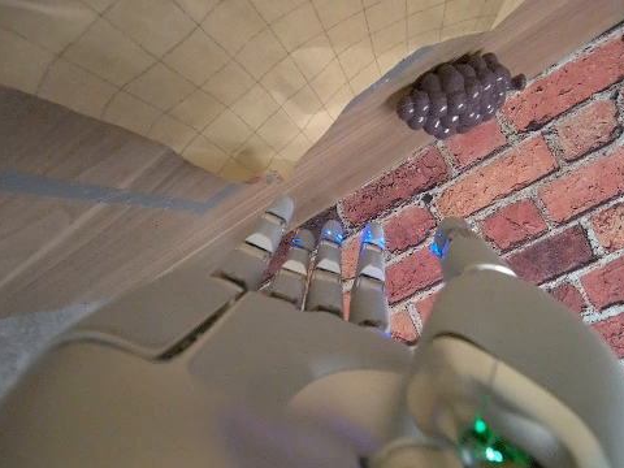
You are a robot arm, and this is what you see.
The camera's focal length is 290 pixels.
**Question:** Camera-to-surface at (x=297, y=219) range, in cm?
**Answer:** 50.4

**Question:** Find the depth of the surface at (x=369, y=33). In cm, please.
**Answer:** 19.1

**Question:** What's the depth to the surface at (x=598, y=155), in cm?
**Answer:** 37.4

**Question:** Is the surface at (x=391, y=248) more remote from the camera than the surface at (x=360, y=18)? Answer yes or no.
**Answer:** Yes.

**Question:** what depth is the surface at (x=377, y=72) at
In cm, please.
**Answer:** 22.8

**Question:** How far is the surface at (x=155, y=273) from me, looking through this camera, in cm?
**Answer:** 42.4

